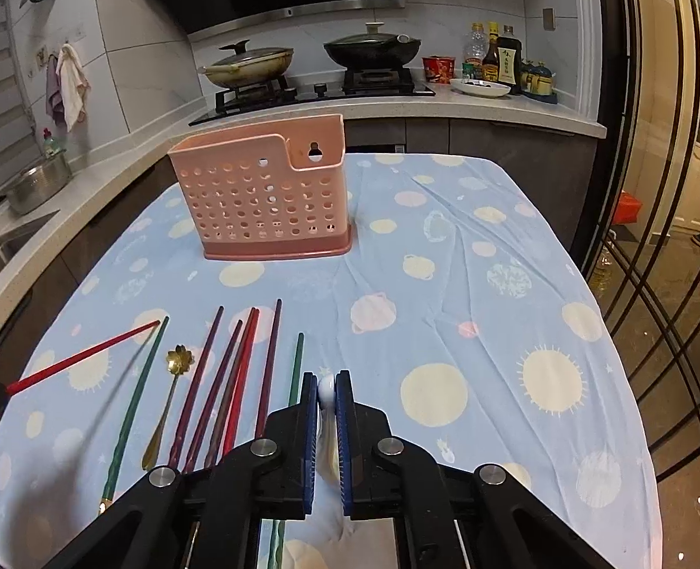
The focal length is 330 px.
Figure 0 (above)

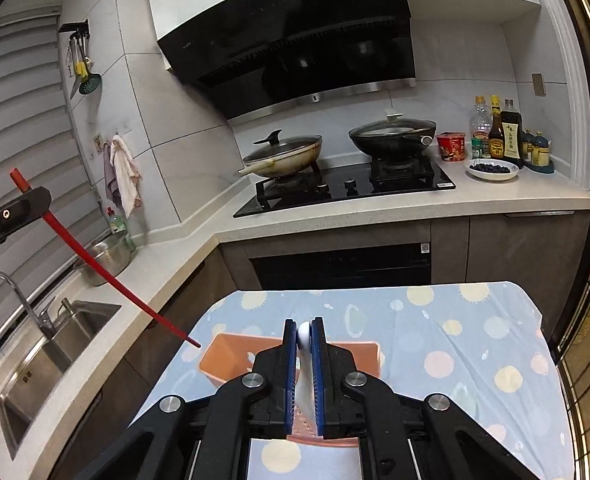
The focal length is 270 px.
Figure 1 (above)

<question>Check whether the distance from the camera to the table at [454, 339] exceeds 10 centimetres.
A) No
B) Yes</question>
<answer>B</answer>
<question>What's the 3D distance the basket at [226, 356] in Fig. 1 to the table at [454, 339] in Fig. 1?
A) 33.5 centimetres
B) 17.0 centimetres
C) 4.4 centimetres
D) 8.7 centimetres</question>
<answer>A</answer>
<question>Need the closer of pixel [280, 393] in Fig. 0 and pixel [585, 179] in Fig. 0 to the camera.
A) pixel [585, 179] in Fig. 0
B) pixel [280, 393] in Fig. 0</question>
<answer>B</answer>
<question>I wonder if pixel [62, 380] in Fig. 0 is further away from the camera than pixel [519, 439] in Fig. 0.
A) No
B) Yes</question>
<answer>B</answer>
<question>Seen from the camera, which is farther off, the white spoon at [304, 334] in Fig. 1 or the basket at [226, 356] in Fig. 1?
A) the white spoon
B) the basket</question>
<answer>B</answer>
